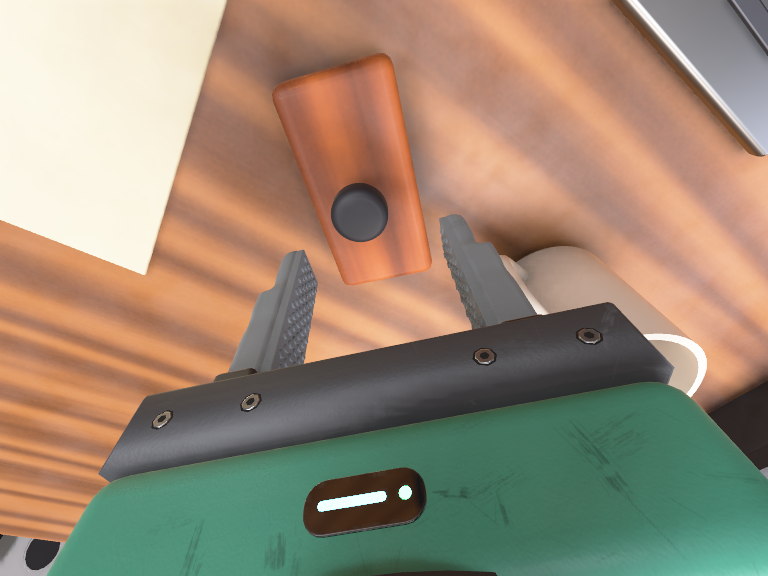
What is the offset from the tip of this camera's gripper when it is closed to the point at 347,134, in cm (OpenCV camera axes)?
(-1.4, -5.9, 1.0)

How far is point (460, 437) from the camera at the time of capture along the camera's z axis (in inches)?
2.29

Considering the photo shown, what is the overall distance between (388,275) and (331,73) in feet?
0.37

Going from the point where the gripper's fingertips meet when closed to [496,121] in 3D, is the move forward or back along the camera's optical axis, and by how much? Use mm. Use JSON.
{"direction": "forward", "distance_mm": 35}

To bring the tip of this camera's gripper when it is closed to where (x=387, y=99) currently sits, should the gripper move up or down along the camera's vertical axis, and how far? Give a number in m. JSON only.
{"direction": "up", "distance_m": 0.071}

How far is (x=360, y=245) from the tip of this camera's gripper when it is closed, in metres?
0.05

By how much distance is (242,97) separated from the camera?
0.606 feet

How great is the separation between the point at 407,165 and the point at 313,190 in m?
0.05

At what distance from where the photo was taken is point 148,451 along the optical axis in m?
0.07

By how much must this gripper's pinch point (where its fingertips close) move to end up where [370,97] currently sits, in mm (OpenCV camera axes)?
(-2, -72, 0)

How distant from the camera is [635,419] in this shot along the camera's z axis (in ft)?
0.18

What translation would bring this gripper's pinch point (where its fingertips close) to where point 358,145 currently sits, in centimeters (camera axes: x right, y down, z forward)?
(-0.9, -5.5, 1.3)

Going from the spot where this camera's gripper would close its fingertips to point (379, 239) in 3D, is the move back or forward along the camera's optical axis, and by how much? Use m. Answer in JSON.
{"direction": "forward", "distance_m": 0.045}

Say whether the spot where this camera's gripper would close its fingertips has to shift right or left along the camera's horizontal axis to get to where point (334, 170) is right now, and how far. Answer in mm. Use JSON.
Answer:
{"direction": "left", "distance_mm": 22}

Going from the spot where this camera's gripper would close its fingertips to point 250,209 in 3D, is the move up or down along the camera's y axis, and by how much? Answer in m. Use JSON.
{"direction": "up", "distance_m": 0.032}

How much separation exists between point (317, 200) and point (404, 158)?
5.3 cm

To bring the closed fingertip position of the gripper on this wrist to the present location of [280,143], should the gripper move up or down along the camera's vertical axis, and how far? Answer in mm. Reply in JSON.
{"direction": "up", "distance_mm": 65}

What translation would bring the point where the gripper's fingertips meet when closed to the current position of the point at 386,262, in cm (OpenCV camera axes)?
(0.6, 0.1, 5.4)

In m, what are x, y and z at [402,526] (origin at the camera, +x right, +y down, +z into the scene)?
(0.003, 0.034, 0.050)

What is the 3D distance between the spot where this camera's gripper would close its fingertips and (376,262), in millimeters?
54
